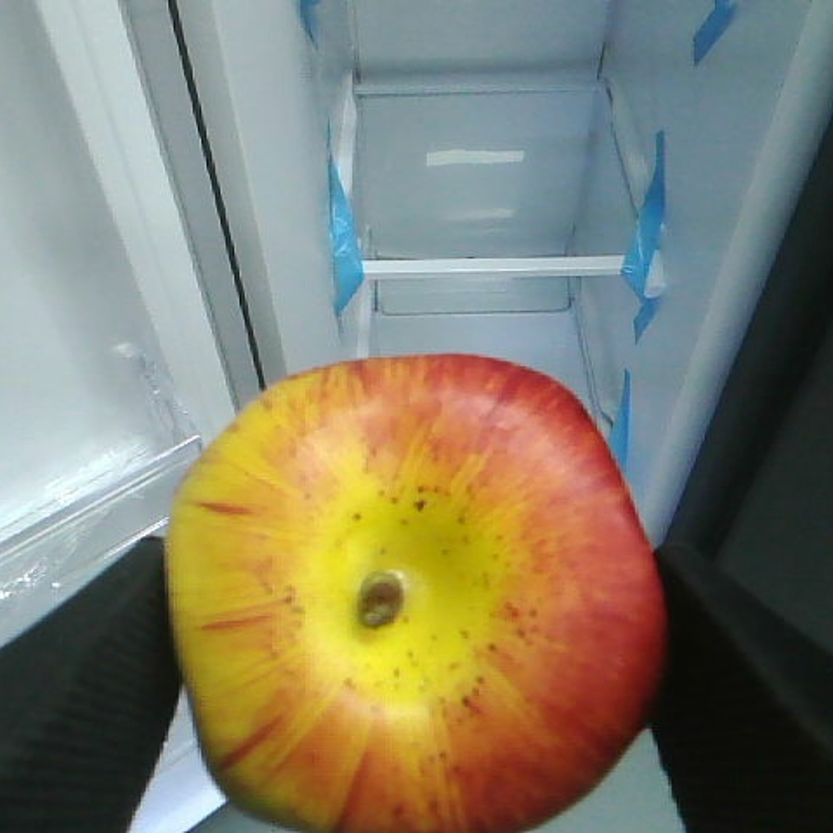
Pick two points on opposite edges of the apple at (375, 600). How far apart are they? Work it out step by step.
Physical size ≈ 5.9 cm
Opposite edges: (173, 621), (657, 573)
Size in pixels = √((657 - 173)² + (621 - 573)²) = 486 px
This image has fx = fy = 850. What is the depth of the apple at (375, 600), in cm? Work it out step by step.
Depth = focal length · physical size / size in pixels = 850 · 5.9 / 486 = 10.3 cm
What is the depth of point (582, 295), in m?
1.107
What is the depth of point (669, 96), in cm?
75.5
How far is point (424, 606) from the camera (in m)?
0.100
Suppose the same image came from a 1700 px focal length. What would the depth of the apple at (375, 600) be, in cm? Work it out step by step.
Depth = focal length · physical size / size in pixels = 1700 · 5.9 / 486 = 20.6 cm
